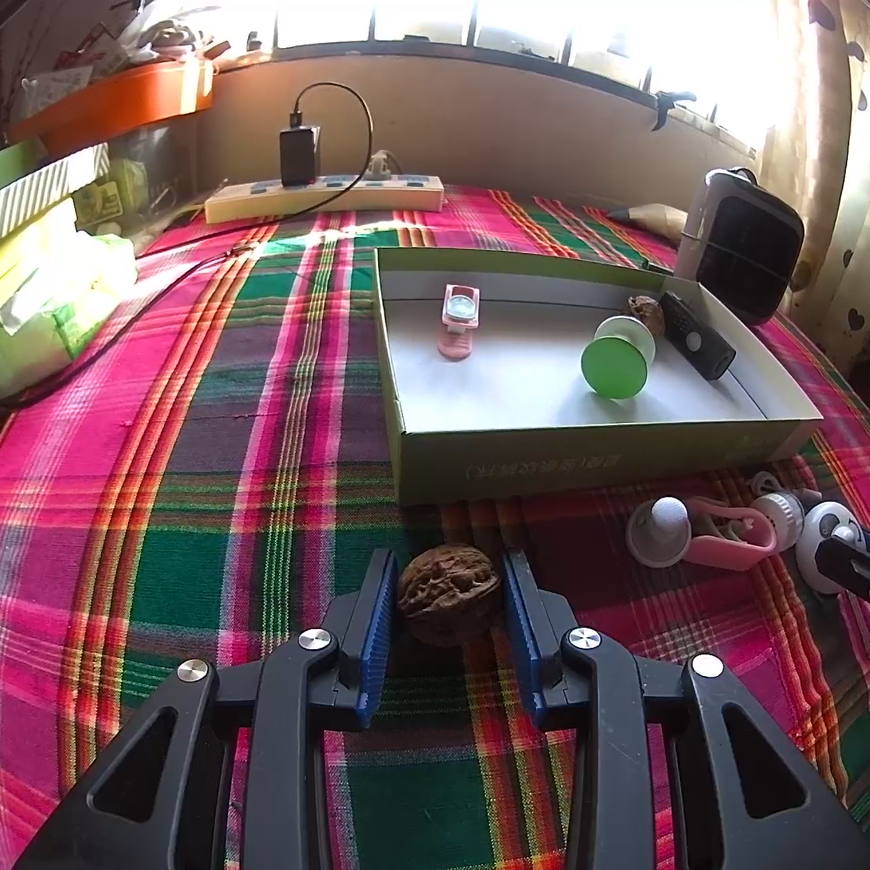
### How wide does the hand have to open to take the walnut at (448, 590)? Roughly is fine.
Looks like 1 inch.

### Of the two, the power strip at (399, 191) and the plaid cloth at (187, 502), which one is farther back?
The power strip, I'd say.

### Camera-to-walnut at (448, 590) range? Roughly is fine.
4 inches from the camera.

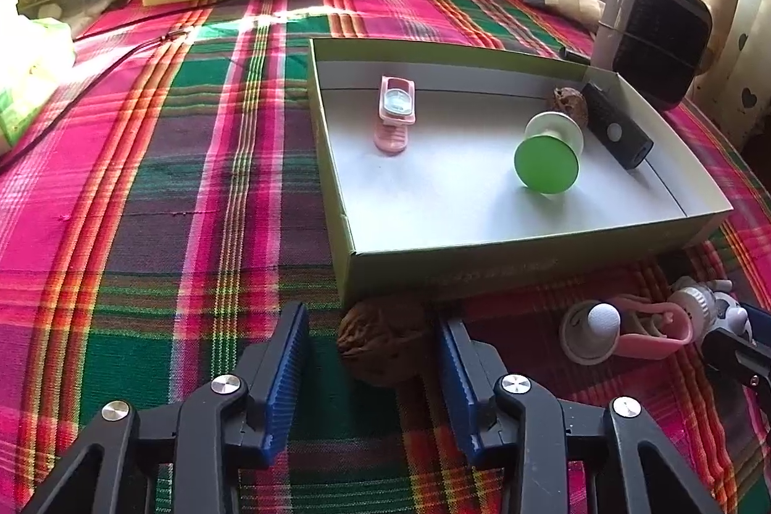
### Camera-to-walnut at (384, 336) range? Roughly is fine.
4 inches from the camera.

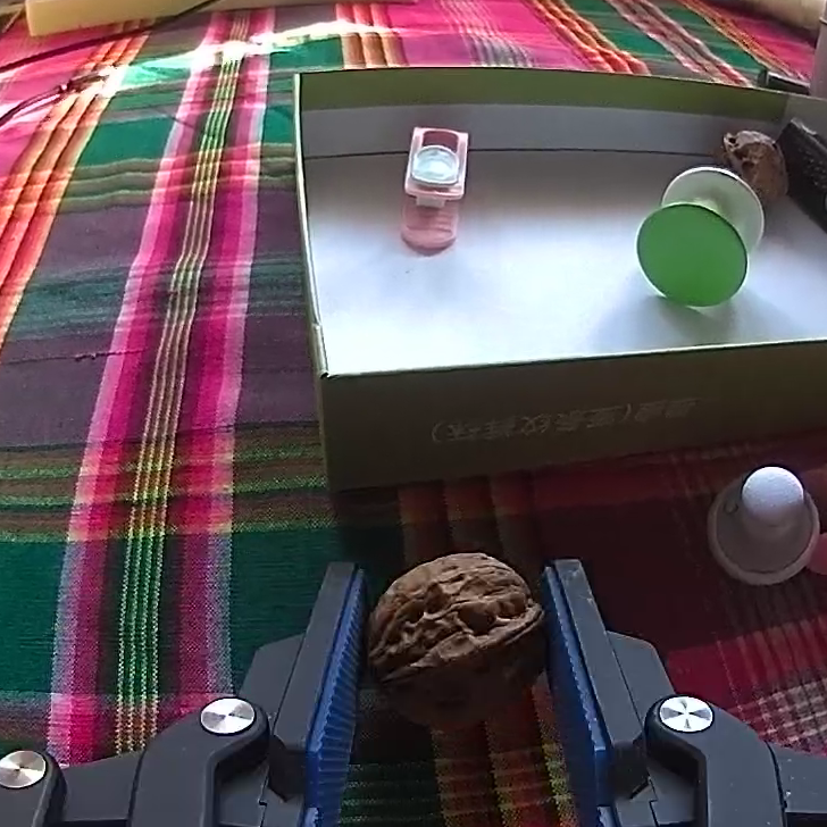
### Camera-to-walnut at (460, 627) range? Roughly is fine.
4 inches from the camera.

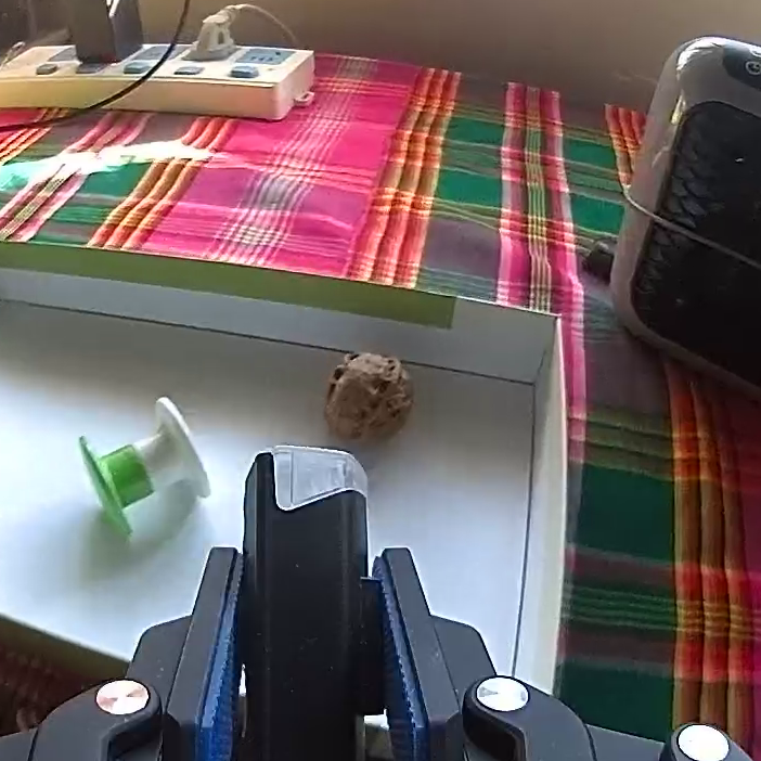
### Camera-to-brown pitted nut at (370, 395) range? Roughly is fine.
8 inches from the camera.

